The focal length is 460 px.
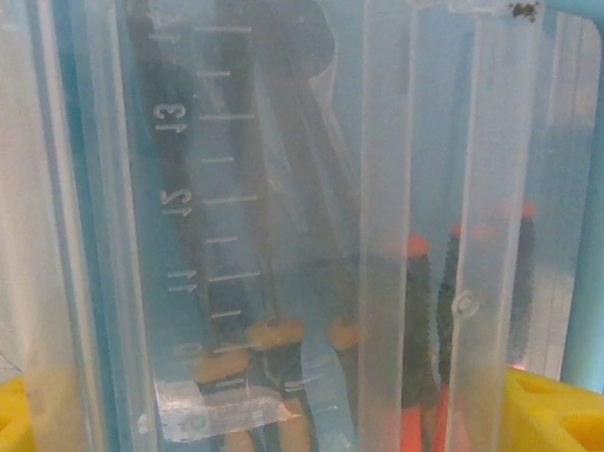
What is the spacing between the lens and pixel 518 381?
0.276 feet

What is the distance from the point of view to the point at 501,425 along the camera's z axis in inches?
3.18

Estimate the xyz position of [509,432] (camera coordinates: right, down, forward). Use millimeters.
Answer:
(34, 34, 78)

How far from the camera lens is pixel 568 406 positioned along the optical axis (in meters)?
0.075

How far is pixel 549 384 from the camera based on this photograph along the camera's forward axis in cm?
8.3

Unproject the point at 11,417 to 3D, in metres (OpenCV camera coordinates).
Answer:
(-0.044, 0.029, 0.067)

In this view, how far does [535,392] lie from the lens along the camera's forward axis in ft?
0.264

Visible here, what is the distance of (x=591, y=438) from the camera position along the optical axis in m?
0.073

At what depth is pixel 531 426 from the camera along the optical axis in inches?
2.82

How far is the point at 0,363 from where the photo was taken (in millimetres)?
157

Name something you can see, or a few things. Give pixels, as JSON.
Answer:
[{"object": "clear lid", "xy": [260, 111]}, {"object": "screwdrivers", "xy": [278, 404]}]
